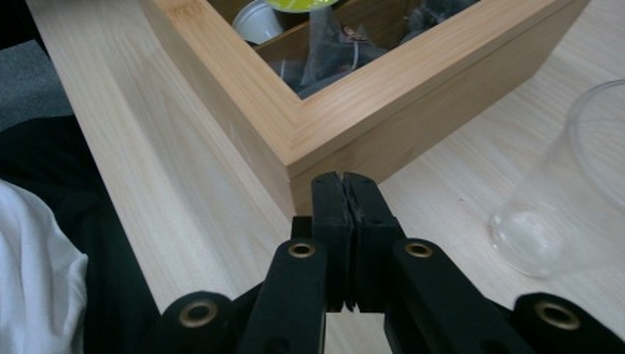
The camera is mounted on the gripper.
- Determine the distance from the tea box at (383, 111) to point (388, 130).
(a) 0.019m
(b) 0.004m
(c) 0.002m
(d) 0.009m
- a
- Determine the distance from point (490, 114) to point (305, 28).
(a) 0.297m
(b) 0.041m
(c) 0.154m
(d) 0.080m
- c
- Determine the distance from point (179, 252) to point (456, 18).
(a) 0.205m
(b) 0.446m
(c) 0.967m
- a
